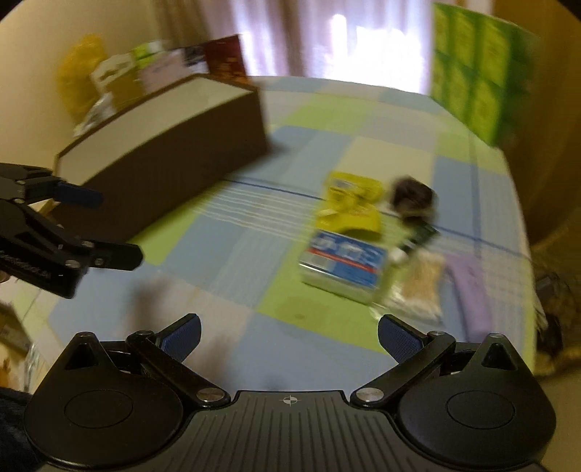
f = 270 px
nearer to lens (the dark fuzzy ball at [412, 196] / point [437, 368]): point [437, 368]
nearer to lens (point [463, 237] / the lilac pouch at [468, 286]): lilac pouch at [468, 286]
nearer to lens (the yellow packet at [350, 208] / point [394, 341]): point [394, 341]
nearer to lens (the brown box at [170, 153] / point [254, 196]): brown box at [170, 153]
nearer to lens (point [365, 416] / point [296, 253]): point [365, 416]
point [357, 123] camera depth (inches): 18.4
